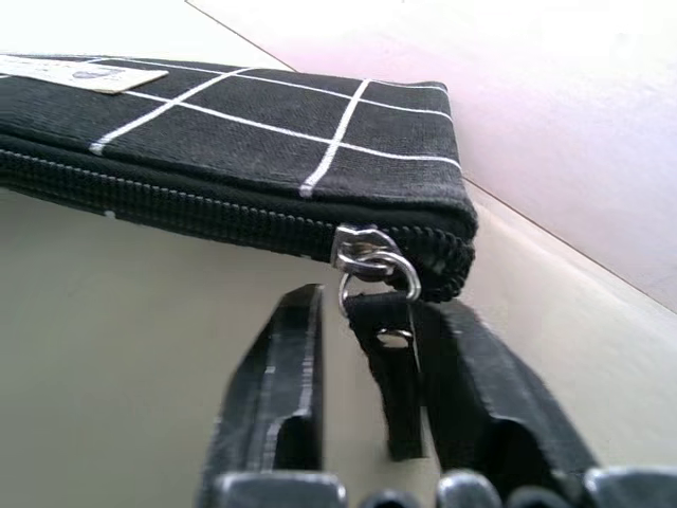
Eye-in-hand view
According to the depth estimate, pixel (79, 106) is one hundred millimetres from the camera.
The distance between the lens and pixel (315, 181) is eighty-three millimetres.
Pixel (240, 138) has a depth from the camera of ninety-nine millimetres.
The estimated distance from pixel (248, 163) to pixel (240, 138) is sixteen millimetres.
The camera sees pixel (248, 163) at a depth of eighty-seven millimetres.
